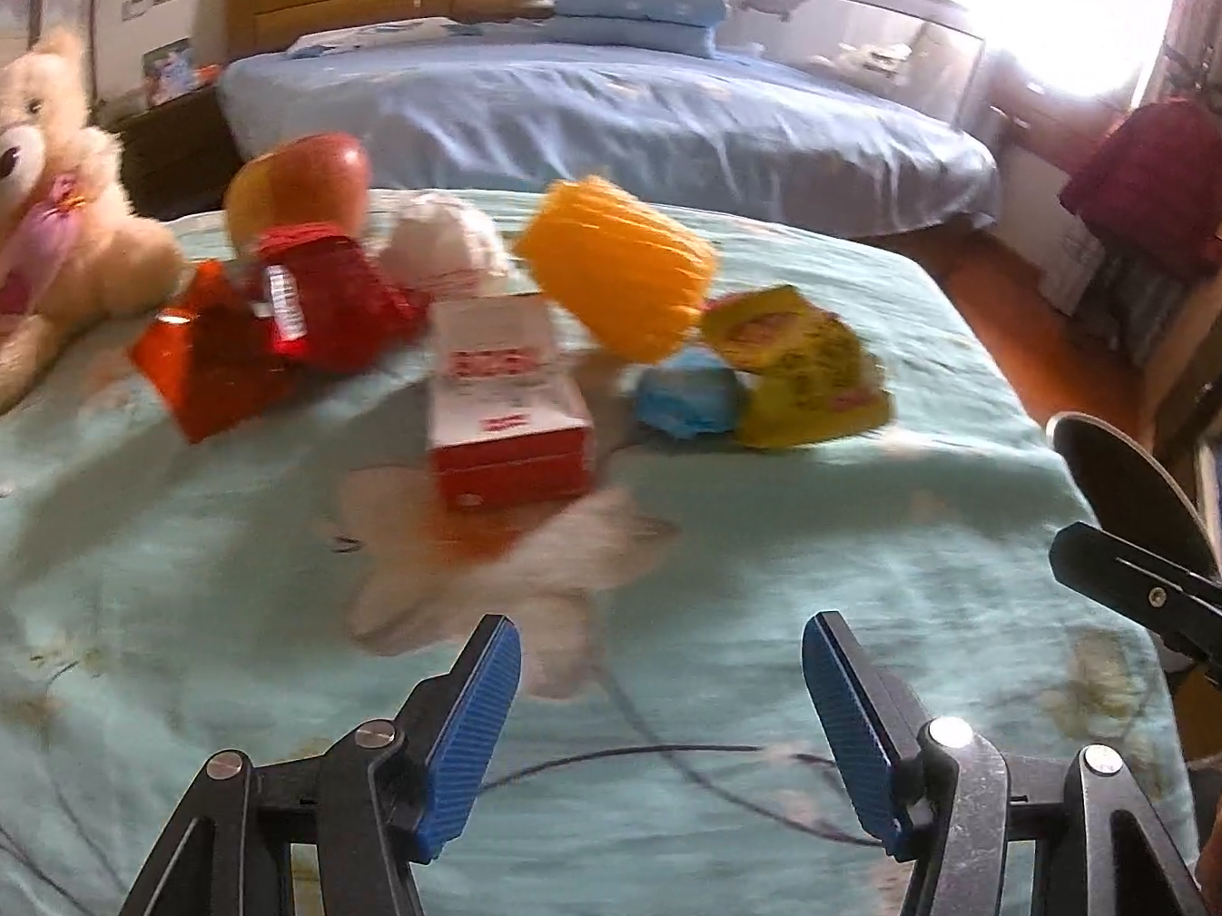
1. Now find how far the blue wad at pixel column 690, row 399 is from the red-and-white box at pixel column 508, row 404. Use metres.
0.068 metres.
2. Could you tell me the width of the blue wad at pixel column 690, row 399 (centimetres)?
4.2 centimetres.
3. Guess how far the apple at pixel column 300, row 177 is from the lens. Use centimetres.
21.2 centimetres.
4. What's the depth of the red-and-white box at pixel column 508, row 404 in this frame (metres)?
0.172 metres.
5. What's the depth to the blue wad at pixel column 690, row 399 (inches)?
8.1 inches.
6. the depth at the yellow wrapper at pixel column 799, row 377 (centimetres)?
19.1 centimetres.
